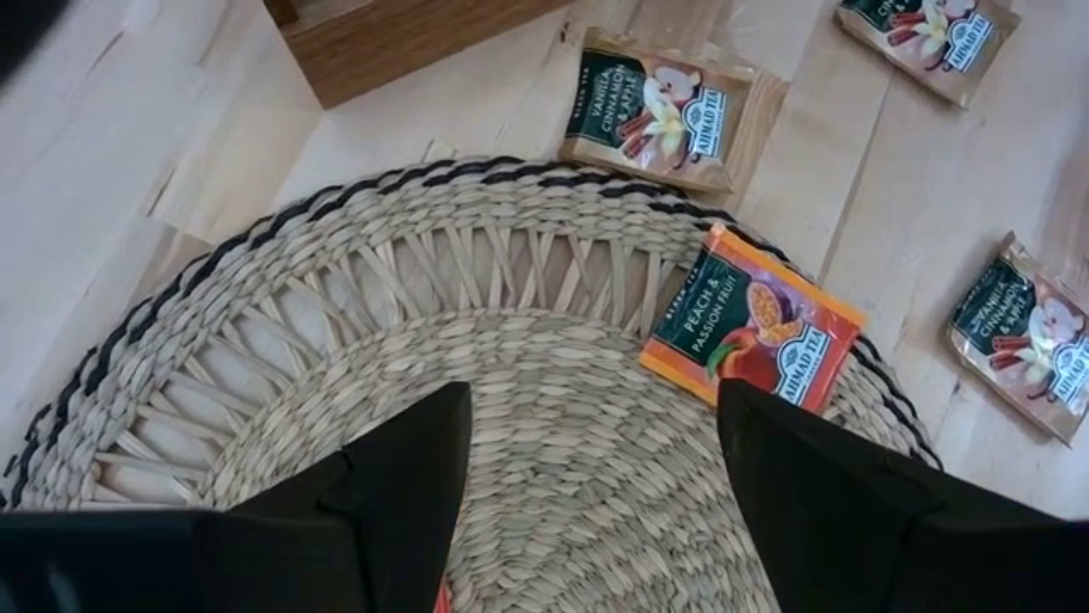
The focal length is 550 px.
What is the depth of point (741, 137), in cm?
24.2
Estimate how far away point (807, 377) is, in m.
0.219
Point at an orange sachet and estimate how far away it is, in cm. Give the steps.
Pixel: (754, 326)
Edges: (678, 293), (832, 380)
Size in the image = √((832 - 678)² + (380 - 293)²) = 177 px
Physical size ≈ 7.1 cm
Distance from the camera = focal length · physical size / size in the image = 550 · 7.1 / 177 = 22.1 cm
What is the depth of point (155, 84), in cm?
21.7
